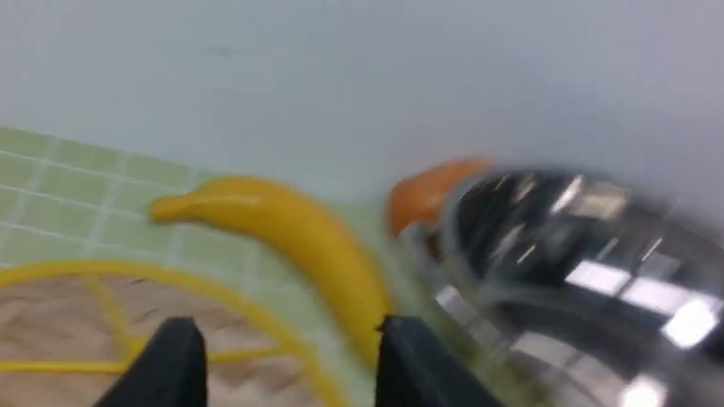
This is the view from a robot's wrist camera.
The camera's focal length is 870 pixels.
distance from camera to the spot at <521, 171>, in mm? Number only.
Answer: 592
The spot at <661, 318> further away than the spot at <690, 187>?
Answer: Nope.
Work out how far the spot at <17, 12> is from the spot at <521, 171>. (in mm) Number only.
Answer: 341
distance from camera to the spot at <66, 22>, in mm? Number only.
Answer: 525
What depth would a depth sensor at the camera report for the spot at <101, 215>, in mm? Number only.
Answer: 485
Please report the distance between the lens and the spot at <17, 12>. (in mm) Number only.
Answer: 516
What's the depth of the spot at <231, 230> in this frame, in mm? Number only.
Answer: 520
